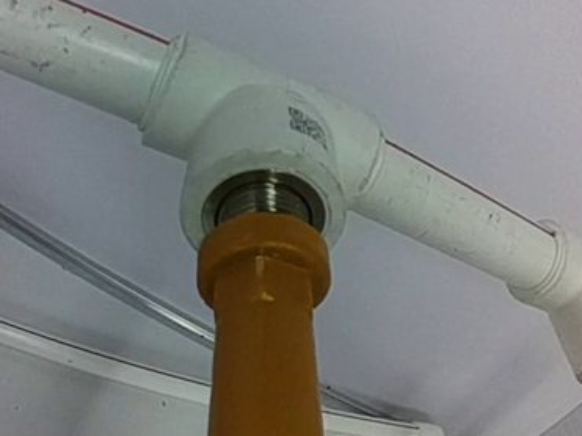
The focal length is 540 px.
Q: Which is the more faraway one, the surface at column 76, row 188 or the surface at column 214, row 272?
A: the surface at column 76, row 188
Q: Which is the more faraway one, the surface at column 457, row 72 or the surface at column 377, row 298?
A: the surface at column 377, row 298
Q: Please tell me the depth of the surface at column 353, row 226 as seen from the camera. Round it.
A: 56 centimetres
